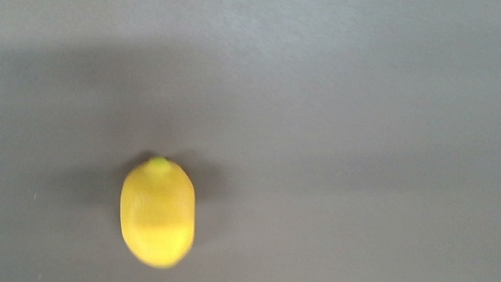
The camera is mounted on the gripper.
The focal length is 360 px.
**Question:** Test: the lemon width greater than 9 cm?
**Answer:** No.

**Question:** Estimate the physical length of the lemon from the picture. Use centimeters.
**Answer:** 8.8 cm.

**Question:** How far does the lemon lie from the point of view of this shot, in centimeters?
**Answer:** 26.2 cm.

